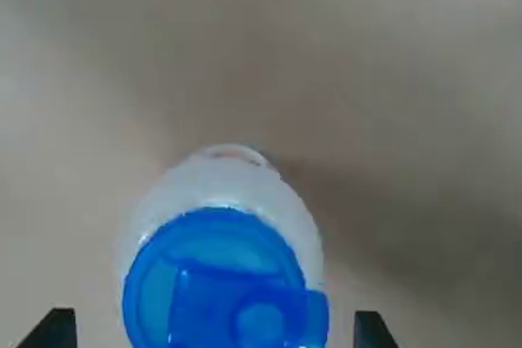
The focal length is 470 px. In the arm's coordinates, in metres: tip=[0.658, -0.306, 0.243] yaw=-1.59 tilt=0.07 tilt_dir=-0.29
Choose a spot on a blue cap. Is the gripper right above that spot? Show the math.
Blue cap: pixel (218, 298)
Spot straight below the gripper: (218, 317)
Gap right in the image ≈ 0.001 m
Gap up in the image ≈ 0.010 m
Image right, in the arm's axes = (cos(yaw), sin(yaw)) = (cos(-1.59), sin(-1.59)) = (-0.019, -1.000)
Image up, in the arm's axes = (-sin(yaw), cos(yaw)) = (1.000, -0.019)
Move = gap right × image right + gap up × image up = 0.001 × (-0.019, -1.000) + 0.010 × (1.000, -0.019) = (0.010, -0.001) m
Target = tip + move = (0.658, -0.306) + (0.010, -0.001) = (0.668, -0.307) m
Distance to move = √(0.010² + (-0.001)²) = 0.010 m
Lined up (within 0.02 m)? 0.010 < 0.02, so yes
